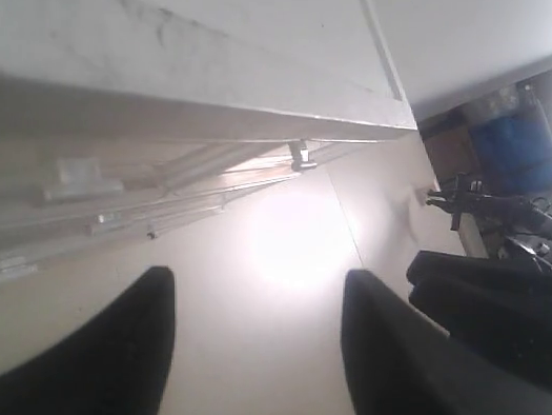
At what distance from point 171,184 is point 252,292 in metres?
0.339

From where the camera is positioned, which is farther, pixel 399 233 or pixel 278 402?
pixel 399 233

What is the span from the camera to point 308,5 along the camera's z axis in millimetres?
227

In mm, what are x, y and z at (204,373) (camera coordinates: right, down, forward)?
(-61, 142, 450)

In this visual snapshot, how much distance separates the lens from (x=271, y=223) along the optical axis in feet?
2.151

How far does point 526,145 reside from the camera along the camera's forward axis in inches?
147.51

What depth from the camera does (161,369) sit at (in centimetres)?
10.7

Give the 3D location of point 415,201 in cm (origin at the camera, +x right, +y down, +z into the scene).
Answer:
(39.1, -1.7, 145.3)

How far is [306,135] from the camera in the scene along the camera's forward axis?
19.3cm

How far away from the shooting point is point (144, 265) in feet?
1.413

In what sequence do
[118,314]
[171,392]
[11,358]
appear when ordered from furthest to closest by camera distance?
[171,392] > [11,358] > [118,314]

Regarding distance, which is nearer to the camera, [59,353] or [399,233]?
[59,353]

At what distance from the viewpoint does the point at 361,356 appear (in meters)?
0.109

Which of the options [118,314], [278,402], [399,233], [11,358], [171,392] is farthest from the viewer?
[399,233]

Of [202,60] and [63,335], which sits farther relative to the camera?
[63,335]

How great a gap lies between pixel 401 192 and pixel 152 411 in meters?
1.290

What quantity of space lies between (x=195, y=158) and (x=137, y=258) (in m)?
0.229

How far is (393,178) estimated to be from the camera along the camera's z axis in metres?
1.326

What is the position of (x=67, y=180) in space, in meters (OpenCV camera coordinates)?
(-0.055, -0.007, 0.138)

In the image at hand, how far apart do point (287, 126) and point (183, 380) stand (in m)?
0.320

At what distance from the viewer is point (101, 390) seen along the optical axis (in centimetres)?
6.7

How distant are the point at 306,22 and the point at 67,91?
159 millimetres

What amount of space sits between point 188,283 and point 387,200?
2.640ft
